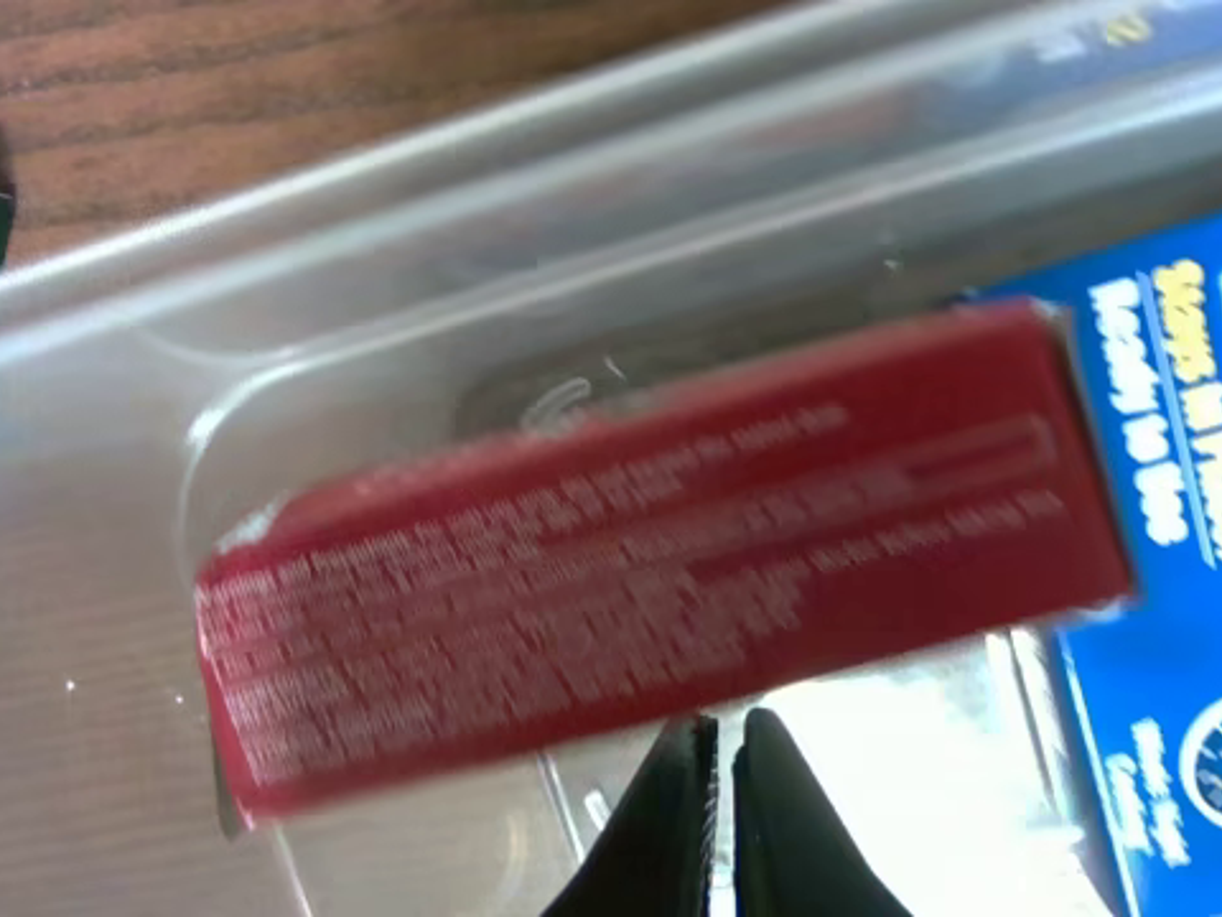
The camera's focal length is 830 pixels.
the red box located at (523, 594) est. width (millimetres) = 27
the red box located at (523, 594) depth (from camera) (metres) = 0.074
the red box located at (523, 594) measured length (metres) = 0.083
